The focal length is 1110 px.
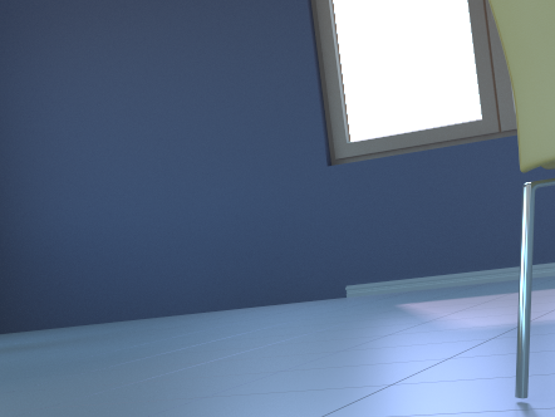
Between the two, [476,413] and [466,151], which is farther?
[466,151]

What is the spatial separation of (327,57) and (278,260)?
113cm

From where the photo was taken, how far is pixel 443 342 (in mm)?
2685

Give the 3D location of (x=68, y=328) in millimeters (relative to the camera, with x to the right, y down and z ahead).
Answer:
(-1243, 713, 6565)

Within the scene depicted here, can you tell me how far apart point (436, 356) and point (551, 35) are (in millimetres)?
1056

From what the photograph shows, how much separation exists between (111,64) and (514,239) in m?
2.59

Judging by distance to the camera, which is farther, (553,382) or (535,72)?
(553,382)

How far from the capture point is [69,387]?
272 cm

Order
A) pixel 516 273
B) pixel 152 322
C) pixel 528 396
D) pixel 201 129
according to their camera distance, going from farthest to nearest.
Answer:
pixel 201 129 > pixel 152 322 > pixel 516 273 > pixel 528 396

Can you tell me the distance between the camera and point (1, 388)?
2.93 m

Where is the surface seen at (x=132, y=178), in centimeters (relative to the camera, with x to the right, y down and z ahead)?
(-85, -17, 655)

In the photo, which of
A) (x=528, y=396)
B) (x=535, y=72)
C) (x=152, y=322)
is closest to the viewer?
(x=535, y=72)

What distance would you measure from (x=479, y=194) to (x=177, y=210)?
1.77 m

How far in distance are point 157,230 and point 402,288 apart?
153 centimetres

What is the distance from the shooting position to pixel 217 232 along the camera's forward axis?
631 cm

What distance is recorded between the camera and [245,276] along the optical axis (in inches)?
246

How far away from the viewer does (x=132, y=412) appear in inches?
80.7

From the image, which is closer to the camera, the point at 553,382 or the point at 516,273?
the point at 553,382

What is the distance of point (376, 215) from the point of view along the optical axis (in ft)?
19.4

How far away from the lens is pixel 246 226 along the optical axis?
6231mm

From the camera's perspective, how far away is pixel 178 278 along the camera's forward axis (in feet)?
21.1

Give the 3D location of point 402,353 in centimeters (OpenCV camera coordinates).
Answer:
(29, 33, 253)

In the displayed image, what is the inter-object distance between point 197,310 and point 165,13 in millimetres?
1712
